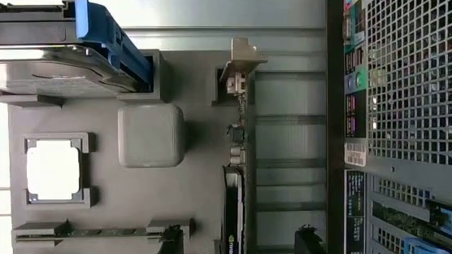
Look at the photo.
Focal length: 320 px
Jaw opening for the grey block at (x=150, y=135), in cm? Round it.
Looks like 3 centimetres.
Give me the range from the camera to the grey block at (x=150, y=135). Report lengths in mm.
About 144 millimetres.
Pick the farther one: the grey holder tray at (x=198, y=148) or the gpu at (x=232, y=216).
It would be the grey holder tray.
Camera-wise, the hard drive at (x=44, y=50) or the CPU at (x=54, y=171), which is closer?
The hard drive is in front.
